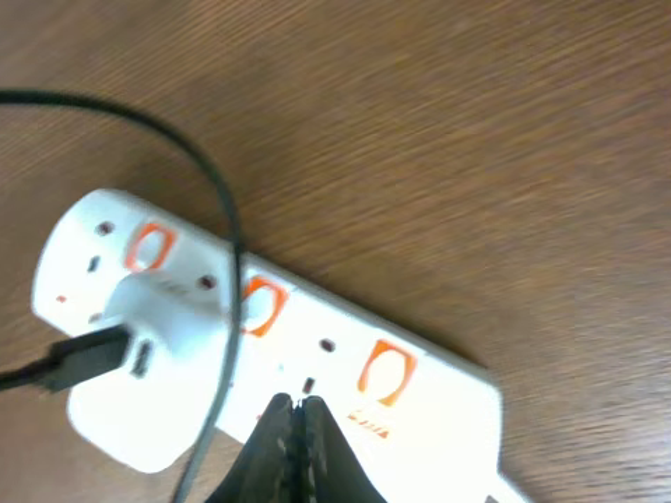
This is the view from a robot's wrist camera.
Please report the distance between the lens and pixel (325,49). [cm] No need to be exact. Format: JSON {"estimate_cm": 19}
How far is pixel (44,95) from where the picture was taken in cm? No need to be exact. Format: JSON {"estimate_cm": 23}
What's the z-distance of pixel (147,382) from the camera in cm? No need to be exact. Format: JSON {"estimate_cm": 17}
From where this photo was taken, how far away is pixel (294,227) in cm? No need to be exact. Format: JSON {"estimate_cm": 20}
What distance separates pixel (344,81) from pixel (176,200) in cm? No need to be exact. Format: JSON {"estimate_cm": 9}
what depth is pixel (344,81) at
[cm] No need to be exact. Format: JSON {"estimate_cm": 19}
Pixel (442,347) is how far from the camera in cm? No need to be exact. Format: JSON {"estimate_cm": 19}
